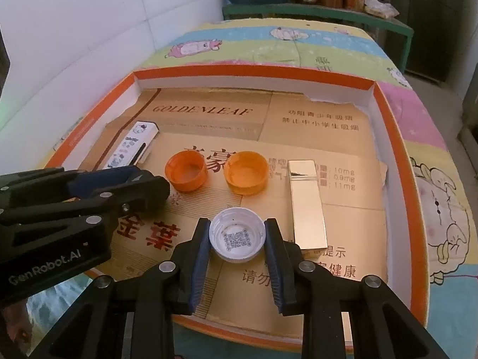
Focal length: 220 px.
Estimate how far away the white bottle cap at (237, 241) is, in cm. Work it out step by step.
True size ≈ 3.1 cm
Opposite edges: (237, 206), (237, 263)
Apparent size = 263 - 206 = 57 px
Depth = focal length · true size / apparent size = 220 · 3.1 / 57 = 12.0 cm
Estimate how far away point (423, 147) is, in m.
0.164
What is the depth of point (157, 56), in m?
0.382
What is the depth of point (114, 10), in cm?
28.1
